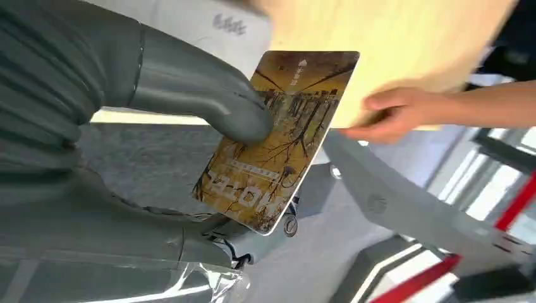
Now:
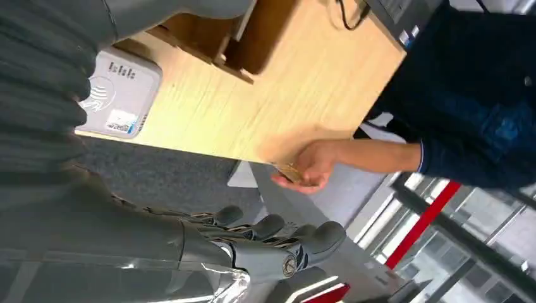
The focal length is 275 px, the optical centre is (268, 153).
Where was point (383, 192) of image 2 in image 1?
[462, 148]
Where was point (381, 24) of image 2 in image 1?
out of view
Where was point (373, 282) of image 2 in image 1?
[494, 250]
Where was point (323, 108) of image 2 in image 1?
[438, 46]
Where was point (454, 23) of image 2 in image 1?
out of view
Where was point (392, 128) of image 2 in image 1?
[489, 67]
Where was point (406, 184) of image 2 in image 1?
[491, 135]
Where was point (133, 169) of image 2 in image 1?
[206, 162]
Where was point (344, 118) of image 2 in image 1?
[459, 56]
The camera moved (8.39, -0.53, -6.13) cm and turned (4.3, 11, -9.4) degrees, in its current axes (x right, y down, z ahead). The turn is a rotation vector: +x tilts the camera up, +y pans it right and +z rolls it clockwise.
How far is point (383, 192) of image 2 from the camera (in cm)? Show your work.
Match in image 1: (462, 148)
Lens distortion: small
With the camera's turn undone = (462, 148) rotated by (-4.3, -11, 9.4) degrees = (389, 193)
Parallax in x = 389 - 383 = 6 px, too small to triangulate
Depth by eye: about 315.9 cm
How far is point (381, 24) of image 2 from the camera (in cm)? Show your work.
Match in image 1: out of view, so can't triangulate
Depth by eye: about 44.5 cm
